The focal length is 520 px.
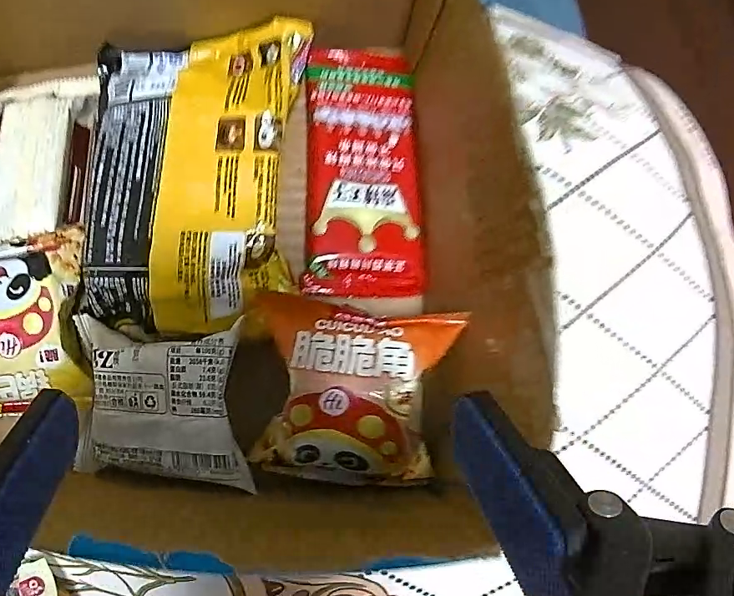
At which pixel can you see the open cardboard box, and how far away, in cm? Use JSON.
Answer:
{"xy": [483, 155], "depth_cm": 21.0}

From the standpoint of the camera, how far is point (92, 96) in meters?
0.260

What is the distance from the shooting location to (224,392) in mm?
226

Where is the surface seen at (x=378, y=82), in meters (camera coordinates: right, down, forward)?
(0.010, -0.129, 0.290)

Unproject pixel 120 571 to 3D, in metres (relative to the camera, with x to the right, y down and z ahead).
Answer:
(-0.138, 0.171, 0.250)

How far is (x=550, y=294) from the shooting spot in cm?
17.3

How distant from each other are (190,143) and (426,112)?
131 mm

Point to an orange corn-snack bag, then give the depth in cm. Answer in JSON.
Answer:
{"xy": [358, 389], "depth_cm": 21.2}

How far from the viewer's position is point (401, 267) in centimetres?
27.4

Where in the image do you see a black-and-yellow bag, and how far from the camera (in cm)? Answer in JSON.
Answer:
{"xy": [191, 180], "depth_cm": 23.6}

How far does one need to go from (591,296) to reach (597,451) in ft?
0.304

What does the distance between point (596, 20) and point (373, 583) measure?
149.3 cm

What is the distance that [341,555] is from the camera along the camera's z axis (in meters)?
0.153

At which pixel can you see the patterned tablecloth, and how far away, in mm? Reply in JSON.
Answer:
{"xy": [625, 272], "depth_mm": 291}

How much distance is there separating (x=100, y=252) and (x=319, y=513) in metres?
0.166

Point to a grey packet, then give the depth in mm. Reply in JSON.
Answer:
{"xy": [166, 397], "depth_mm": 221}

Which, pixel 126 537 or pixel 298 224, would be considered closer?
pixel 126 537

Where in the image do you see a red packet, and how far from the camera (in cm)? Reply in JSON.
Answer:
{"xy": [362, 172], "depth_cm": 27.7}

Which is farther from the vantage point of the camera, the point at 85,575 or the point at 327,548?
the point at 85,575

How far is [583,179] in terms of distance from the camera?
30.0cm

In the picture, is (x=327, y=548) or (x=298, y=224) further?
(x=298, y=224)

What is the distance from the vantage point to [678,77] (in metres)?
1.212

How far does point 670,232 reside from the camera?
30.2 centimetres
